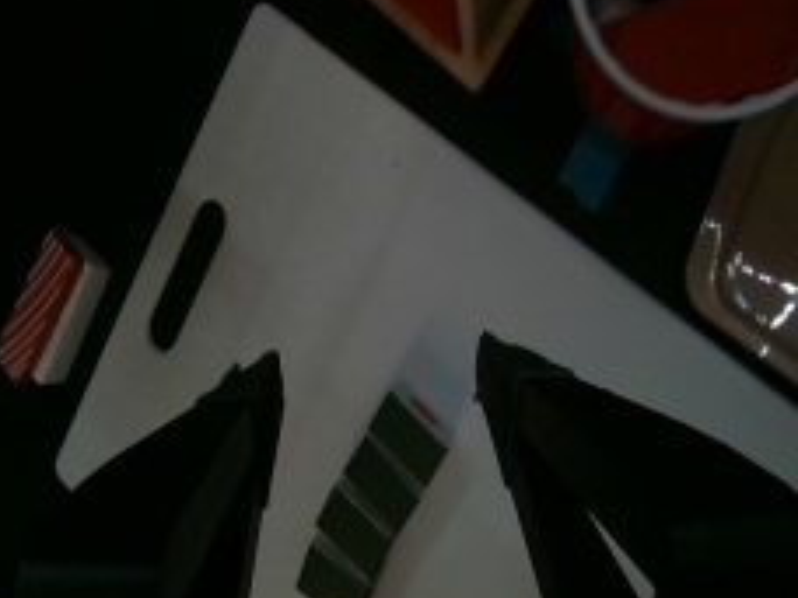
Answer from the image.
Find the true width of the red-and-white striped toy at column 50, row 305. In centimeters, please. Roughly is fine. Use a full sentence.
A grasp on the red-and-white striped toy at column 50, row 305 requires a jaw opening of about 5cm.
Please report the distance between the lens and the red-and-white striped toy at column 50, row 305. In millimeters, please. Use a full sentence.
The red-and-white striped toy at column 50, row 305 appears at a camera distance of 360mm.
